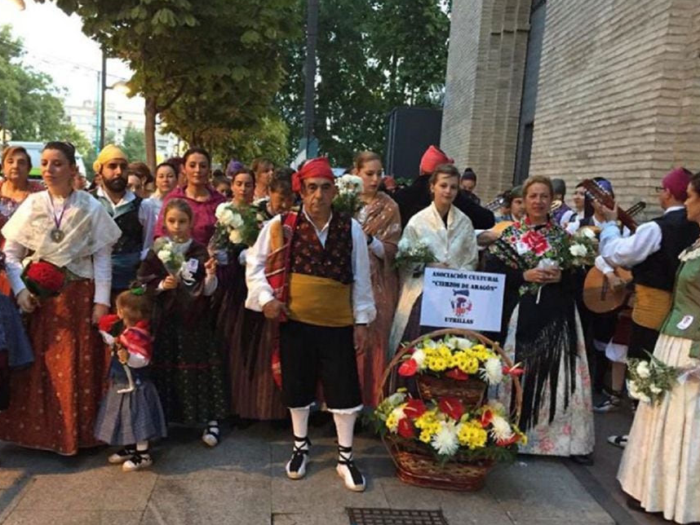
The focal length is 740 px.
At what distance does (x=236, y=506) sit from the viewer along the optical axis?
13.5 feet

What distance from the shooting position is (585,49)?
347 inches

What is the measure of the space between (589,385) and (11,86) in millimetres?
62477

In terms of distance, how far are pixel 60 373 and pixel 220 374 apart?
1.07 metres

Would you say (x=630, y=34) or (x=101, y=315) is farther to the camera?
(x=630, y=34)

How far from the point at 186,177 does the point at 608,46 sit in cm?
502

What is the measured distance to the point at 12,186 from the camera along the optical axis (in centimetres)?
495

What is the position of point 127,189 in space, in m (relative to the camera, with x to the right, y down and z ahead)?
(-1.62, -0.53, 5.37)

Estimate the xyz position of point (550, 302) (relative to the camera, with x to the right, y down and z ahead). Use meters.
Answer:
(1.38, 0.28, 5.13)

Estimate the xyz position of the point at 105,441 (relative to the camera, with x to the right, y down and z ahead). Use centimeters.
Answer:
(-150, 110, 448)

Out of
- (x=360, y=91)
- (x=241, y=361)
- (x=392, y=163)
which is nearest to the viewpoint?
(x=241, y=361)

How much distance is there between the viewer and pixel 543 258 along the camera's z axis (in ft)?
16.3

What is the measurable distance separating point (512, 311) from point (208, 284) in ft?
6.92

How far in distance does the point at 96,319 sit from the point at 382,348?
1990 mm

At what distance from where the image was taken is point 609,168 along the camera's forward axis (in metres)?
7.70

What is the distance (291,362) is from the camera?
4.53 meters

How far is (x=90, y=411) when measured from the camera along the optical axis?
4630 mm

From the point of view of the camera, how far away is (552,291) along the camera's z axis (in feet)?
16.8

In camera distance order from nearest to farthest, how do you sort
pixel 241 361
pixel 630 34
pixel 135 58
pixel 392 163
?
pixel 241 361
pixel 630 34
pixel 135 58
pixel 392 163

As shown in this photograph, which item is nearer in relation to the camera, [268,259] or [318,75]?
[268,259]

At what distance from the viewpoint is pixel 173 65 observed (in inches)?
396

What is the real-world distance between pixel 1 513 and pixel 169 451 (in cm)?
122

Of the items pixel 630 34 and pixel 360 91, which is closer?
pixel 630 34
